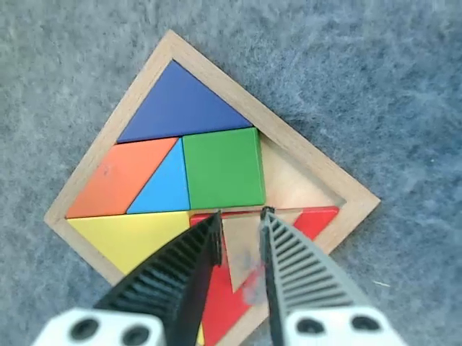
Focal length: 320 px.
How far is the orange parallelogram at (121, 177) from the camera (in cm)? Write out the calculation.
Real span ~ 2.5 cm
Edge pixels: (101, 163), (139, 191)
Span in pixels = sqrt((139 - 101)**2 + (191 - 163)**2) = 47 px
Distance = focal length * real span / span in pixels = 320 * 2.5 / 47 = 17.0 cm
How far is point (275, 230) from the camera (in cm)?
11.8
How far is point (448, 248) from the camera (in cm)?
13.8
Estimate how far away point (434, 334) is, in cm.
14.4
